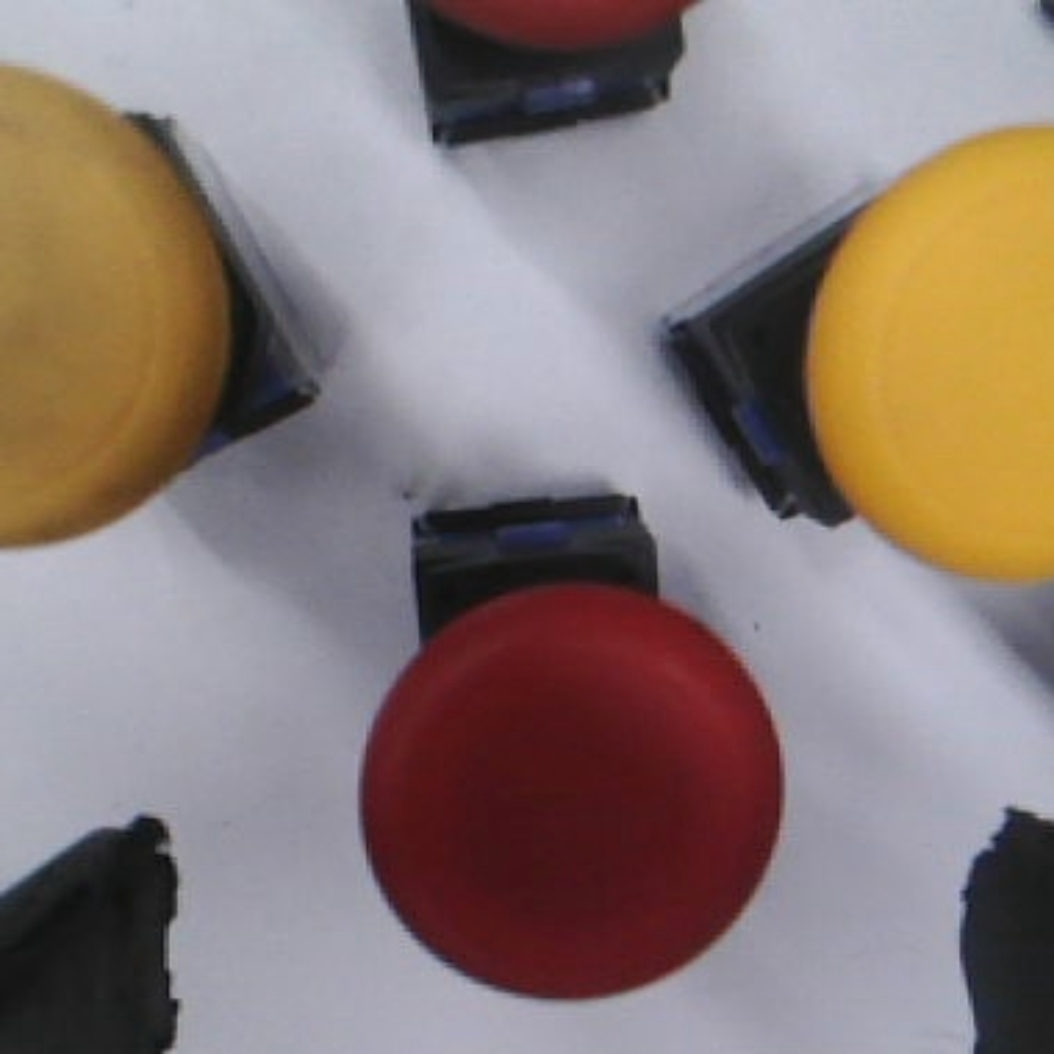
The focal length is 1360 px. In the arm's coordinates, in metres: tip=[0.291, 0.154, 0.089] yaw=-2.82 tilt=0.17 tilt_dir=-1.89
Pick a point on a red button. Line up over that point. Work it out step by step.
Red button: pixel (572, 755)
Where the gripper would land: (564, 954)
Offset right in the picture ≈ 0.001 m
Offset up in the picture ≈ 0.018 m
Picture right, in the arm's axes = (cos(yaw), sin(yaw)) = (cos(-2.82), sin(-2.82)) = (-0.949, -0.316)
Picture up, in the arm's axes = (-sin(yaw), cos(yaw)) = (0.316, -0.949)
Move = offset right × picture right + offset up × picture up = 0.001 × (-0.949, -0.316) + 0.018 × (0.316, -0.949) = (0.005, -0.017) m
Goal = tip + move = (0.291, 0.154) + (0.005, -0.017) = (0.296, 0.137) m
Distance to move = √(0.005² + (-0.017)²) = 0.018 m
Already lined up (within 0.02 m)? 0.018 < 0.02, so yes
